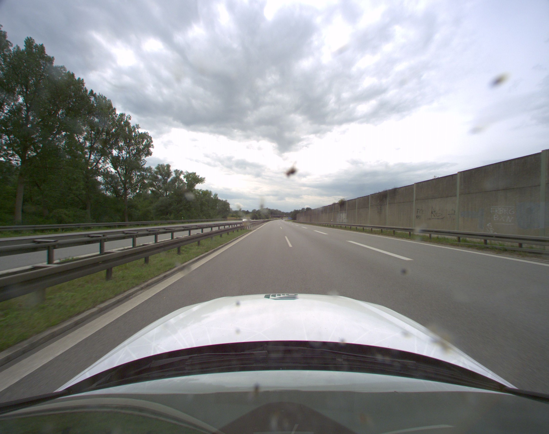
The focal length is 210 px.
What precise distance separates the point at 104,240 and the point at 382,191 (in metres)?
22.7

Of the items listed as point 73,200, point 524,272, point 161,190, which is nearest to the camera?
point 524,272

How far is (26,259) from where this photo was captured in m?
6.15

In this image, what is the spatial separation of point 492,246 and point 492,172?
4.33 metres

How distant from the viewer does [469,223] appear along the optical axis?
11878 mm

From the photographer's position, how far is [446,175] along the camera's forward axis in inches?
532

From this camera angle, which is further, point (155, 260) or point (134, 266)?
point (155, 260)

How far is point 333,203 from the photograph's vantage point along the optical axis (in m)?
40.3

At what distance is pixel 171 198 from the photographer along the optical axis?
7835 centimetres

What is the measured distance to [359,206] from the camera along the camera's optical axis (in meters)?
27.9

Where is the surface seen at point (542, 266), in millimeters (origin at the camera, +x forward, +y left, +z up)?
(6148, -7904, -1506)

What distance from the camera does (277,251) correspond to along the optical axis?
9.32m

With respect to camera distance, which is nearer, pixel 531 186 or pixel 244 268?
pixel 244 268

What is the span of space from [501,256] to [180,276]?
11212mm

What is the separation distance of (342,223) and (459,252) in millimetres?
20186

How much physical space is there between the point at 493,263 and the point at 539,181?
18.6ft

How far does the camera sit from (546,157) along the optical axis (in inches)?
336

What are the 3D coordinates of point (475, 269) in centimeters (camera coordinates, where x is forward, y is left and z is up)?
(594, -570, -153)

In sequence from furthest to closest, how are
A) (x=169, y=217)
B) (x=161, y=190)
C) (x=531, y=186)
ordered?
1. (x=161, y=190)
2. (x=169, y=217)
3. (x=531, y=186)

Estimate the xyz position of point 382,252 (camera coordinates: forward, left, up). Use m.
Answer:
(8.88, -4.49, -1.57)

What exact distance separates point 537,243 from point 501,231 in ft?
11.3

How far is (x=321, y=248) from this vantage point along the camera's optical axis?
10341 mm

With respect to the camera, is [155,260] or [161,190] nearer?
[155,260]
